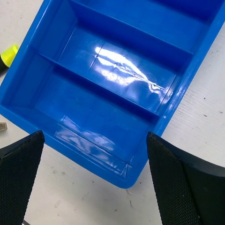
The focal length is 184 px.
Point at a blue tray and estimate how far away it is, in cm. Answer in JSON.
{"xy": [93, 112], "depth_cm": 29.0}
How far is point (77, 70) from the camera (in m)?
0.296
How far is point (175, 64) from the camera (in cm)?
25.7
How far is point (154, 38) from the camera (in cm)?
23.2
